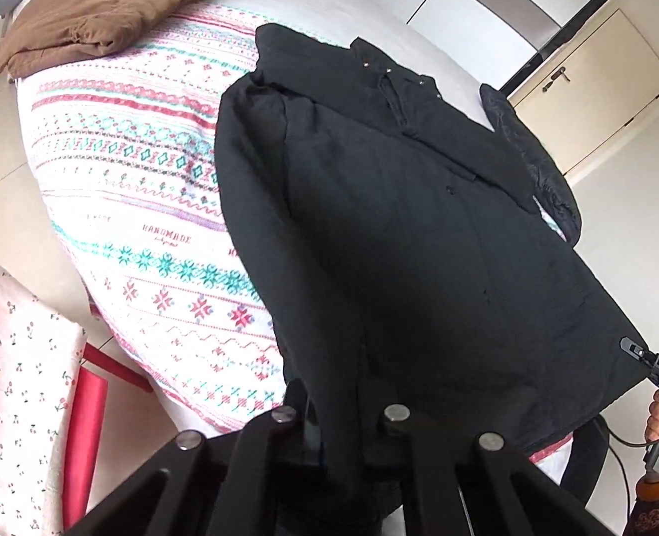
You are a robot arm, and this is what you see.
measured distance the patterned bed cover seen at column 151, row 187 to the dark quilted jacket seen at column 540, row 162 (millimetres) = 879
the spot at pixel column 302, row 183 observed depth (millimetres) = 261
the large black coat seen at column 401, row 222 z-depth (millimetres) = 289
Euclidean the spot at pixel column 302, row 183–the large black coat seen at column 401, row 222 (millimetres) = 101
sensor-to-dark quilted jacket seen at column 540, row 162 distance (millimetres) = 663
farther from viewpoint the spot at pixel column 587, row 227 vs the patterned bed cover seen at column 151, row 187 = spot at pixel column 587, row 227
